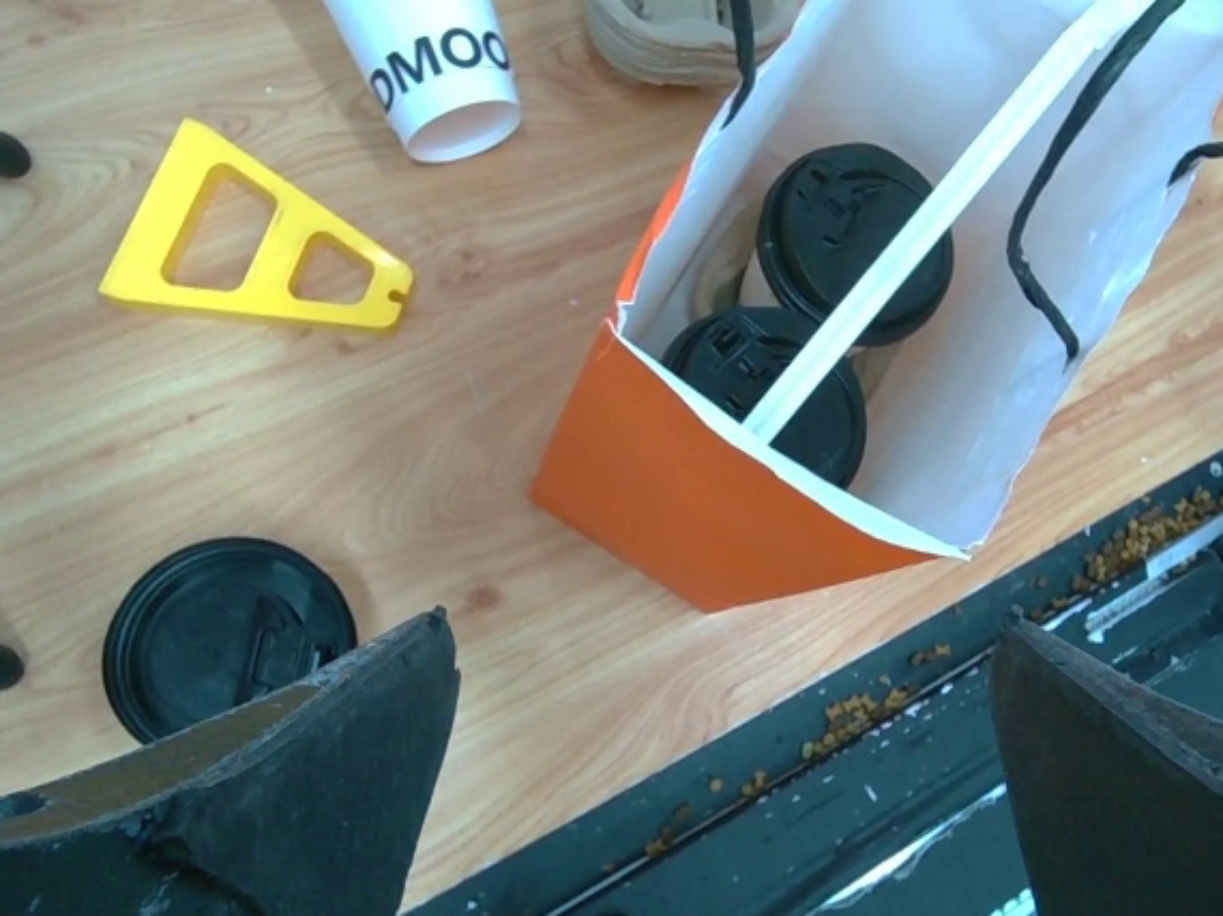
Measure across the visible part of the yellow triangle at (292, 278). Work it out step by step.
Actual size ≈ 12.3 cm
Edge pixels: (142, 203), (390, 327)
Size in pixels = sqrt((390 - 142)^2 + (327 - 203)^2) = 277 px
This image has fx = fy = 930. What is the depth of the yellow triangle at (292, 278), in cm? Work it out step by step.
Distance = focal length * actual size / size in pixels = 930 * 12.3 / 277 = 41.3 cm
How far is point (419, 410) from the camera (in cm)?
46.0
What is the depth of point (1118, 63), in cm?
30.7
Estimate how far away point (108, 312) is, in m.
0.43
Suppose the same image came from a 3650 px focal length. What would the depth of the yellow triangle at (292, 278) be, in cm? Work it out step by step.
Distance = focal length * actual size / size in pixels = 3650 * 12.3 / 277 = 162.1 cm
